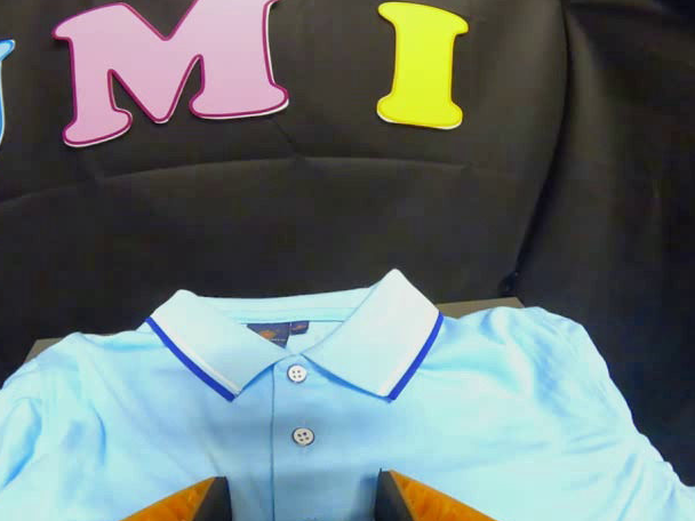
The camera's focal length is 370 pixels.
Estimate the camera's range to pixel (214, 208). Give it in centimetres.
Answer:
~76.1 cm.
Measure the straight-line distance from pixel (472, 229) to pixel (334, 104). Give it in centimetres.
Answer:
~53.2 cm.
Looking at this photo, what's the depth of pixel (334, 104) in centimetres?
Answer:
~70.3 cm.
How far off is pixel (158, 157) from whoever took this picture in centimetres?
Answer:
~65.6 cm.
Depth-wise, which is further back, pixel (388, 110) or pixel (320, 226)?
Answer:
Pixel (320, 226).
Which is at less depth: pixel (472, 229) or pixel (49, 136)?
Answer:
Pixel (49, 136).
